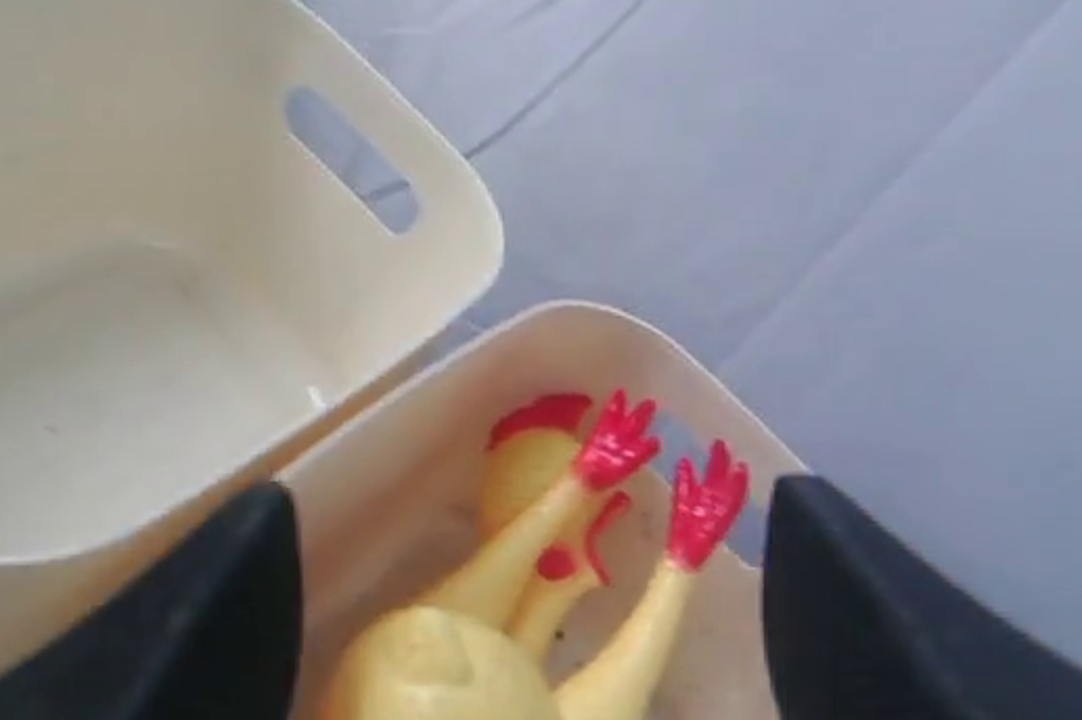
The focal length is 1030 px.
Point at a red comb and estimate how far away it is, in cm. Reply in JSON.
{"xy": [559, 413], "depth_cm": 41.7}
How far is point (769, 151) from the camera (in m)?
0.506
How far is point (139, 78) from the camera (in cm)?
40.8
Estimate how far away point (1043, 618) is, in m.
0.485
